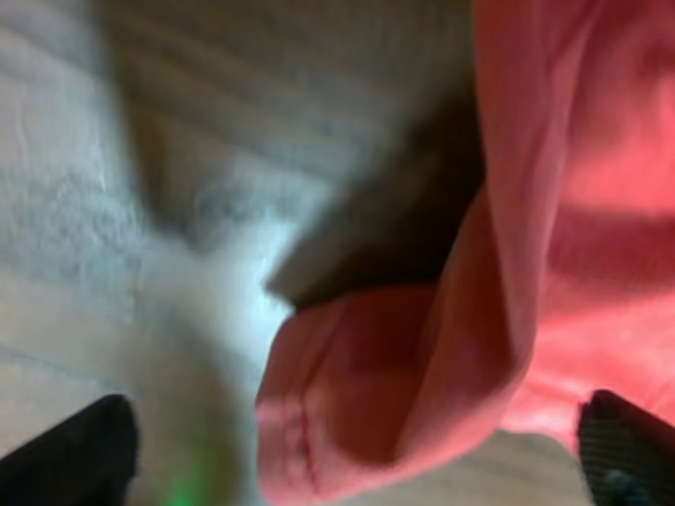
sideways offset the red cloth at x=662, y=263 vs gripper Answer: right: 0.077 m
Suppose you drive the end effector forward by 0.02 m. Would you still come up short of the red cloth? Return a boolean. Answer: true
Vertical misalignment, gripper frame, to the red cloth: how much and which way? Answer: up: 0.006 m
